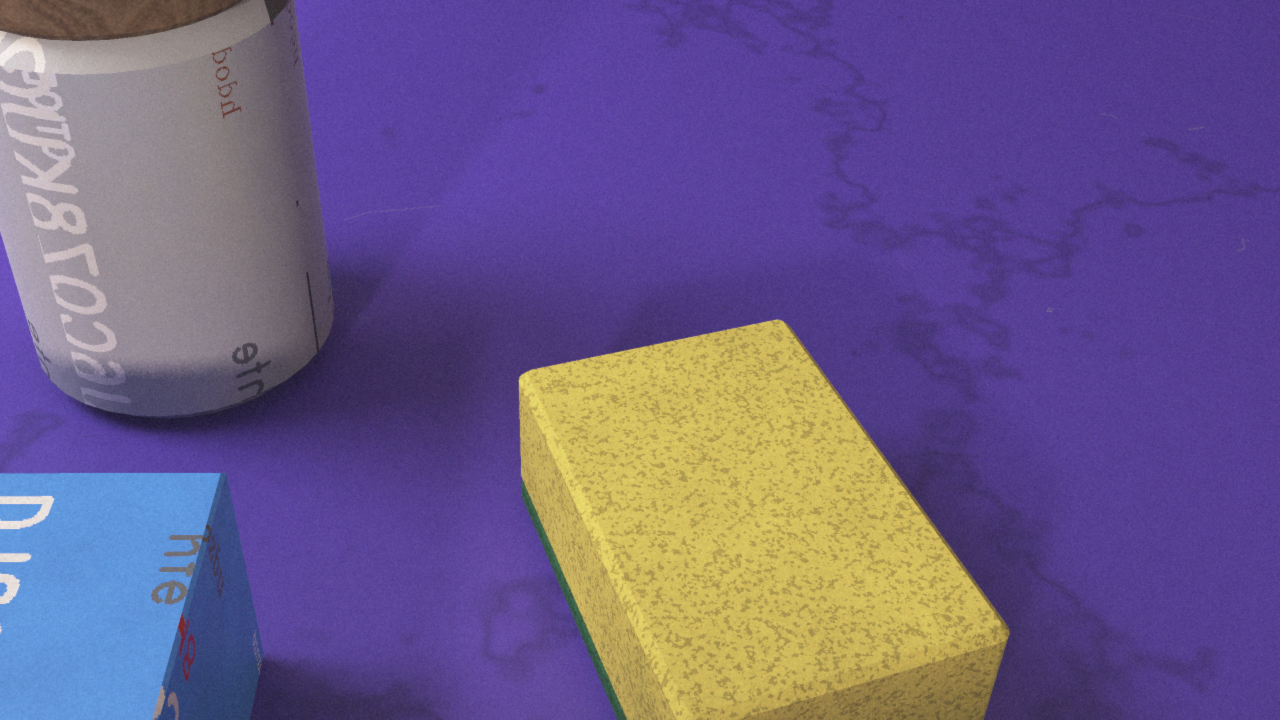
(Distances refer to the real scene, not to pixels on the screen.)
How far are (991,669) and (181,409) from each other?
20.4 centimetres

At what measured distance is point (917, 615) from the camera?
26.6 centimetres

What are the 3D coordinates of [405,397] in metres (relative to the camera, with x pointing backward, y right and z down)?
(-0.370, -0.061, 0.010)

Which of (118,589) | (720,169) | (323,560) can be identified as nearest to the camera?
(118,589)

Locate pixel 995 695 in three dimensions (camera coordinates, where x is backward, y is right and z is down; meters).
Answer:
(-0.301, 0.076, 0.071)

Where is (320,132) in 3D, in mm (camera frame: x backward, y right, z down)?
(-473, -107, -76)

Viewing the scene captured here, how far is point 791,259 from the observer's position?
0.425 metres

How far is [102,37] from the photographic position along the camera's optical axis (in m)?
0.293

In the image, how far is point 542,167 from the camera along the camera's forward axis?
461 mm

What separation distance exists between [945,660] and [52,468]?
8.59 inches

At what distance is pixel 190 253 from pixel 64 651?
117 mm

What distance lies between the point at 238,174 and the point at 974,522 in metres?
0.191

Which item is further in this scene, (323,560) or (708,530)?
(323,560)

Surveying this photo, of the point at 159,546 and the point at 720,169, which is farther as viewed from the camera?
the point at 720,169

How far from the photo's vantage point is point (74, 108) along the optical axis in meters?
0.298

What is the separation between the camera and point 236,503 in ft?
1.108

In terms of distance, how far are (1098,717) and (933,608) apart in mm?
58

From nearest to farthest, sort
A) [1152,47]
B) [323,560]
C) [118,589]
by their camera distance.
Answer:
[118,589]
[323,560]
[1152,47]

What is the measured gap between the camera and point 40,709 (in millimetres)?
225

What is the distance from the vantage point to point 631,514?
284 millimetres

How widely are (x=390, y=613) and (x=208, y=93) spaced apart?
120 mm

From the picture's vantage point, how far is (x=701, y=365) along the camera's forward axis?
12.67 inches

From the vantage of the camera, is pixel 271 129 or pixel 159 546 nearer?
pixel 159 546
